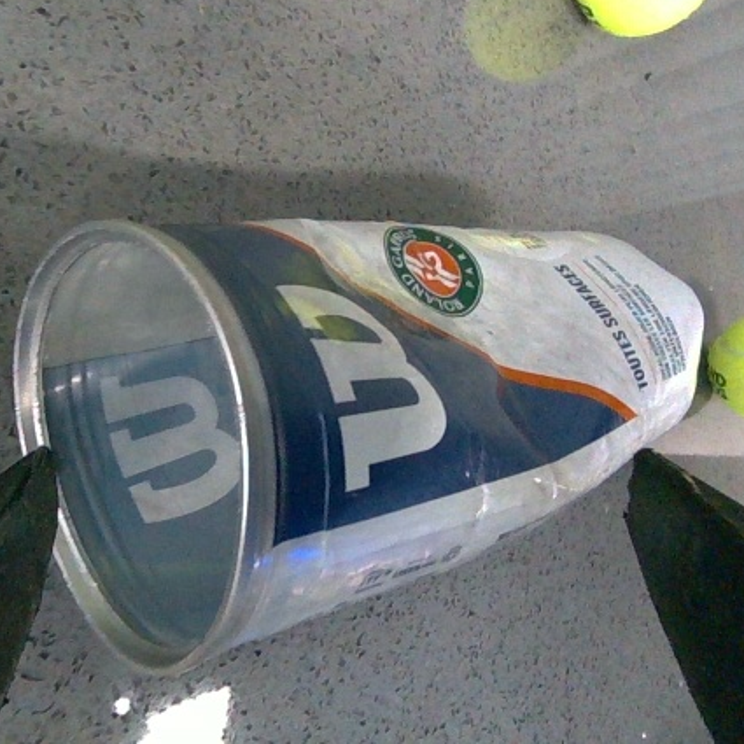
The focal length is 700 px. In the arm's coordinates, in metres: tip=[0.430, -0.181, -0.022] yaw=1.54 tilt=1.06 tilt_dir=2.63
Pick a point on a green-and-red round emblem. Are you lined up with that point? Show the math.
Green-and-red round emblem: pixel (431, 270)
Spot straight below the gripper: (327, 481)
Error right in the image ≈ 0.057 m
Error up in the image ≈ 0.060 m
Image right, in the arm's axes = (cos(yaw), sin(yaw)) = (cos(1.54), sin(1.54)) = (0.031, 1.000)
Image up, in the arm's axes = (-sin(yaw), cos(yaw)) = (-1.000, 0.031)
Move = error right · image right + error up · image up = 0.057 · (0.031, 1.000) + 0.060 · (-1.000, 0.031) = (-0.058, 0.059) m
Goal = tip + move = (0.430, -0.181) + (-0.058, 0.059) = (0.372, -0.122) m
Distance to move = √((-0.058)² + 0.059²) = 0.083 m
Lined up (within 0.02 m)? 0.083 ≥ 0.02, so no
